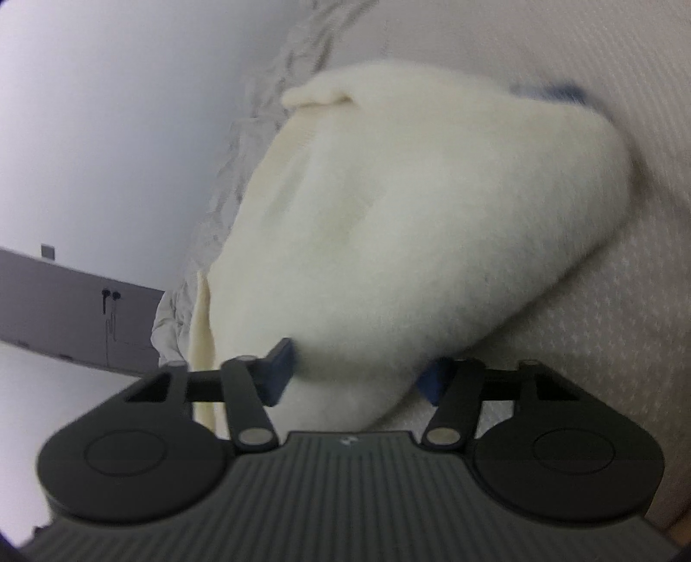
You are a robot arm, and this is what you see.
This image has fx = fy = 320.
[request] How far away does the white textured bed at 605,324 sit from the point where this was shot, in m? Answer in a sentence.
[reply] From the viewpoint of this photo, the white textured bed at 605,324 is 0.104 metres away.
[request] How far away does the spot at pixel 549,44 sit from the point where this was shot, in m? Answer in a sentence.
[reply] From the viewpoint of this photo, the spot at pixel 549,44 is 0.137 metres away.
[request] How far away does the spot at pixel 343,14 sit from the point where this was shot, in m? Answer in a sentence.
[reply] From the viewpoint of this photo, the spot at pixel 343,14 is 0.379 metres away.
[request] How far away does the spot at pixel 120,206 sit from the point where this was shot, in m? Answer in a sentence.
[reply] From the viewpoint of this photo, the spot at pixel 120,206 is 1.102 metres away.
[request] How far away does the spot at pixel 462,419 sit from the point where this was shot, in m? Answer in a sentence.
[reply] From the viewpoint of this photo, the spot at pixel 462,419 is 0.063 metres away.
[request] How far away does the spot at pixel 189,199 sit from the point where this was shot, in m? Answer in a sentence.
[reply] From the viewpoint of this photo, the spot at pixel 189,199 is 1.204 metres away.
